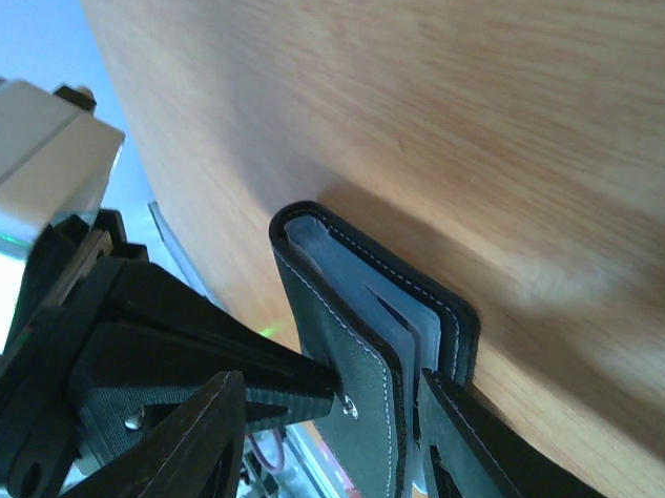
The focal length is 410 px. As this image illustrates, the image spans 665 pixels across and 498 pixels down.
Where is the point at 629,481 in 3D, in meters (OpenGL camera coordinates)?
(0.057, -0.045, -0.080)

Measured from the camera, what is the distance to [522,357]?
0.294 feet

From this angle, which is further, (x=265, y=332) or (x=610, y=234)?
(x=265, y=332)

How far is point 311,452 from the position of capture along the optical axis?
374 millimetres

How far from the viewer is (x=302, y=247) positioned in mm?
131

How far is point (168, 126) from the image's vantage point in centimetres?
29.5

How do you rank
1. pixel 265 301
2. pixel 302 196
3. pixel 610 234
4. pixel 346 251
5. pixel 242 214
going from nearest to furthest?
pixel 610 234 < pixel 346 251 < pixel 302 196 < pixel 242 214 < pixel 265 301

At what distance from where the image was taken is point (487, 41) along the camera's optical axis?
65 mm

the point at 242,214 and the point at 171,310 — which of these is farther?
the point at 242,214

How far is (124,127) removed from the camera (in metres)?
0.560

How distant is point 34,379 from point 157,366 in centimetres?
2.9

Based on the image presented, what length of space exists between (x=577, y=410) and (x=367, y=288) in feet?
0.178

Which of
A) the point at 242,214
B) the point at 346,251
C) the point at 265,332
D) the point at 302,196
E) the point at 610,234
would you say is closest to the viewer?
the point at 610,234

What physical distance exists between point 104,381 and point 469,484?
0.301ft

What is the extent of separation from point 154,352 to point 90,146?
0.063 m

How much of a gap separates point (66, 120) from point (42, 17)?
1.654ft

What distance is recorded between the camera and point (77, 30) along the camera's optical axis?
1.535 ft

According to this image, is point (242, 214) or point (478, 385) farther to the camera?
point (242, 214)

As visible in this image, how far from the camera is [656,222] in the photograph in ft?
0.184

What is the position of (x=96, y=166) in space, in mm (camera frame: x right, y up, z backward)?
(-49, 17, -85)

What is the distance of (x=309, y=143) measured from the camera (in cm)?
12.9

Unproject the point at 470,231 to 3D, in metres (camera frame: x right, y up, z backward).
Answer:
(0.029, 0.004, -0.087)

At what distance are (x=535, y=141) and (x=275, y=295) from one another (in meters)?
0.196
